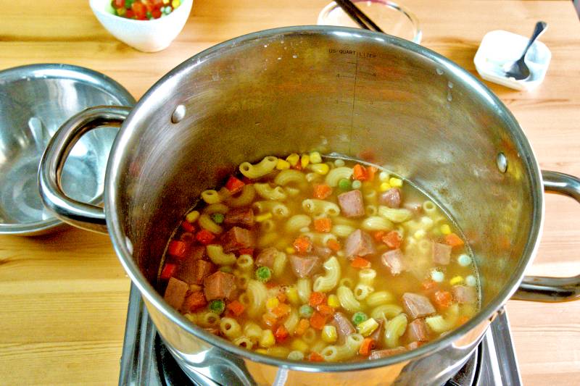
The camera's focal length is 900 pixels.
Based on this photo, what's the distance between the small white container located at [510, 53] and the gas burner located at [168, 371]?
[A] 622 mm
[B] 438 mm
B
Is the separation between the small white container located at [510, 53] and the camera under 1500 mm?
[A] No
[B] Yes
B
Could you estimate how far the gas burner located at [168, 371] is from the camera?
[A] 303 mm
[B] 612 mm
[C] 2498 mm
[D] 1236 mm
B
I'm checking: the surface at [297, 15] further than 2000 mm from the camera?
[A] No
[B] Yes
A
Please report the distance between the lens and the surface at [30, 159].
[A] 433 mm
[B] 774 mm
B
